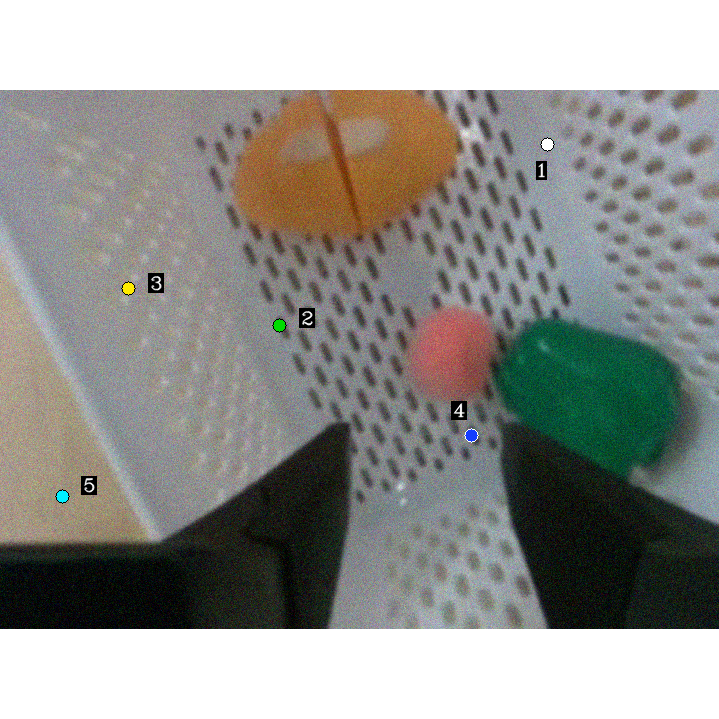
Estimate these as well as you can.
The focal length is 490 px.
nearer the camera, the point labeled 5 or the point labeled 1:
The point labeled 1.
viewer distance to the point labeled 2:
18.3 centimeters.
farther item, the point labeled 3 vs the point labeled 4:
The point labeled 4.
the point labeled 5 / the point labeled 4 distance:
16.4 centimeters.
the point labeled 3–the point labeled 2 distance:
6.3 centimeters.
